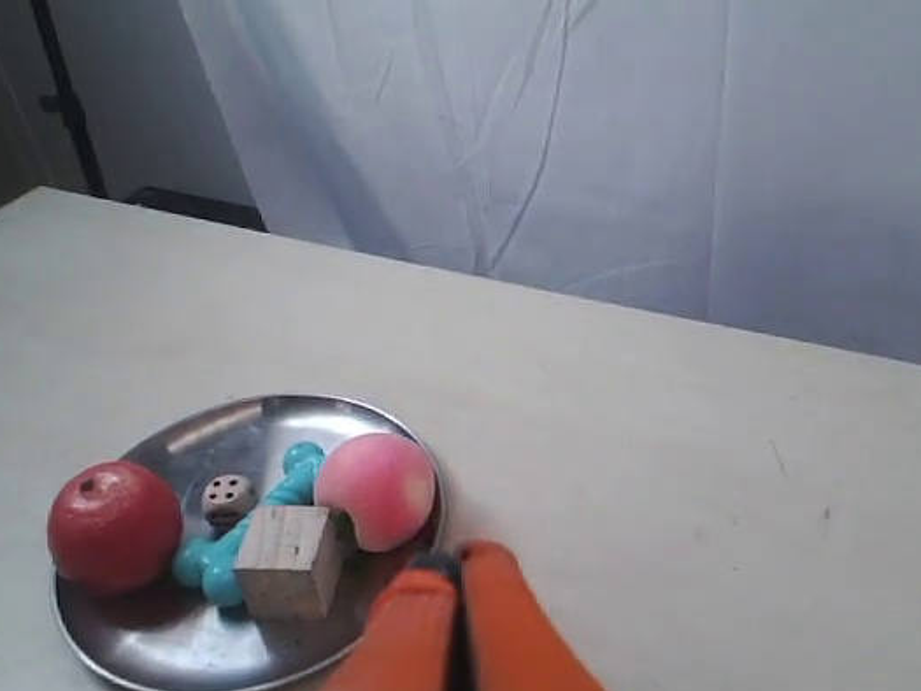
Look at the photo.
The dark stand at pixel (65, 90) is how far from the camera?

108.0 centimetres

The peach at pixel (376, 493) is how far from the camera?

53.5 centimetres

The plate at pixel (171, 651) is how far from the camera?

52.7 centimetres

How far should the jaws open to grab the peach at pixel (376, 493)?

7.4 centimetres

